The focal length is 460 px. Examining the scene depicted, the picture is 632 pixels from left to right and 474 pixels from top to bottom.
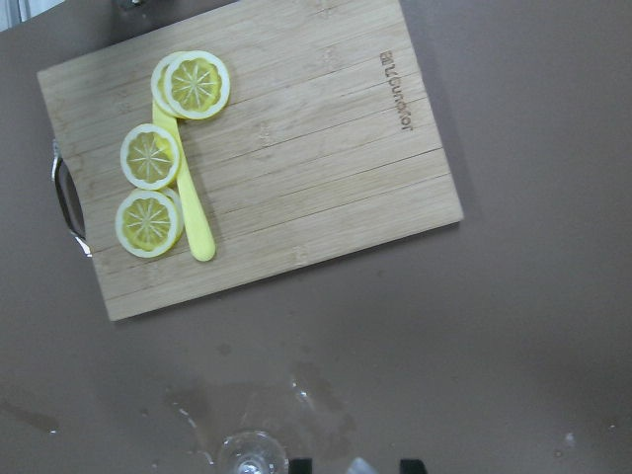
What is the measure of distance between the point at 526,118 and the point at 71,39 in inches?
16.54

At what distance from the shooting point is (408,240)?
40.7cm

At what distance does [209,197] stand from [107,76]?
0.475 ft

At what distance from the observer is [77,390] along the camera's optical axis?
0.440 metres

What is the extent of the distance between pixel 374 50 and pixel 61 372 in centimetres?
41.9

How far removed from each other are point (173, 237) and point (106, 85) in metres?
0.152

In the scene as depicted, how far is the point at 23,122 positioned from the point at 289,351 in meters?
0.336

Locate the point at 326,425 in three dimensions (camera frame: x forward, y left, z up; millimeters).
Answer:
(418, -8, -174)

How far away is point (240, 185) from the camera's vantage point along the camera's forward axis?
40.4 cm

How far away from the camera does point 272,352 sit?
42.1 cm

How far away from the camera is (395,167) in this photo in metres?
0.390

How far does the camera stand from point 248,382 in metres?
0.424

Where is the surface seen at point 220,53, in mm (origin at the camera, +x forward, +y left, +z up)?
(402, 85, 160)

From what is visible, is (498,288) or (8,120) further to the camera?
(8,120)

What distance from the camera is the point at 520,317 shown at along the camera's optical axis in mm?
399

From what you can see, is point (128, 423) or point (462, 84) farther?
point (128, 423)

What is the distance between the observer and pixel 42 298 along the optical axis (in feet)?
1.449

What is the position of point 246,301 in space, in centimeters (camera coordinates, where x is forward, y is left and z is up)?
(42.3, 6.6, -6.1)

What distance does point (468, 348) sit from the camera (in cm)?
40.4

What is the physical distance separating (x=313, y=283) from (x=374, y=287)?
0.055m
